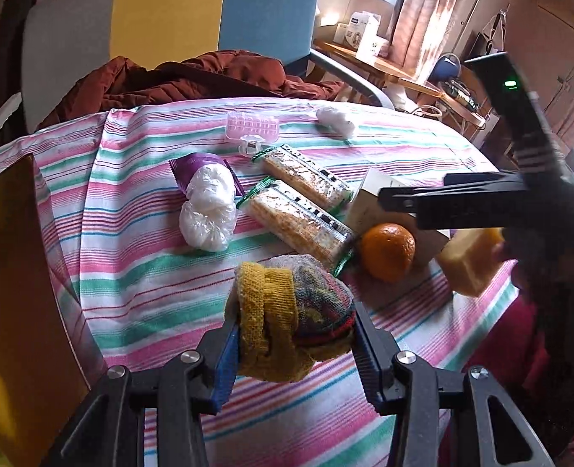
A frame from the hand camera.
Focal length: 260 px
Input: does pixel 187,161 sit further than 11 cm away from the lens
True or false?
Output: True.
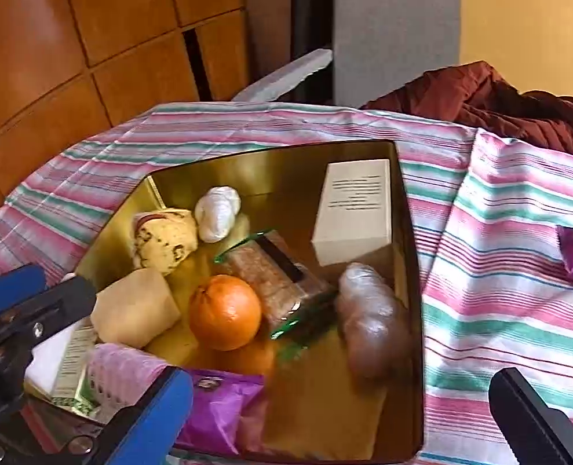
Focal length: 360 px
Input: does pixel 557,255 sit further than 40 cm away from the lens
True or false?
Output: False.
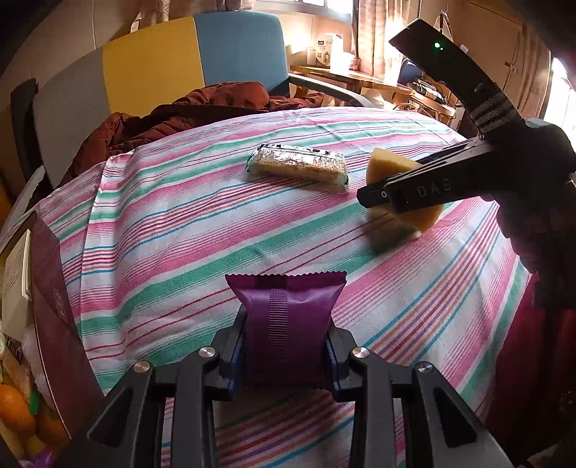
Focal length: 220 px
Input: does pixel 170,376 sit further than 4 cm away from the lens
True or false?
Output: True.
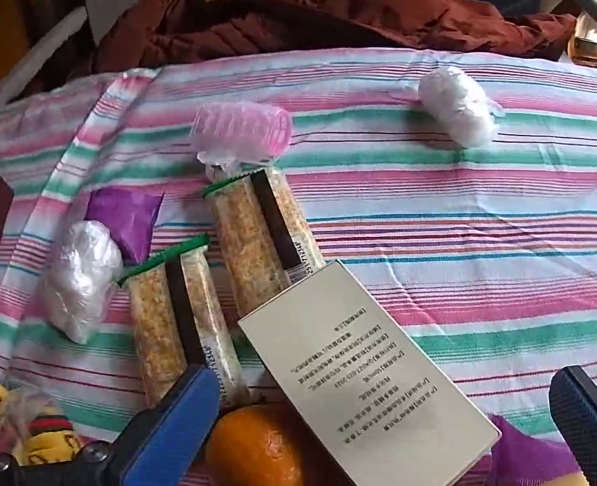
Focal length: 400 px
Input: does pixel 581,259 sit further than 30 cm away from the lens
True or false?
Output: False.
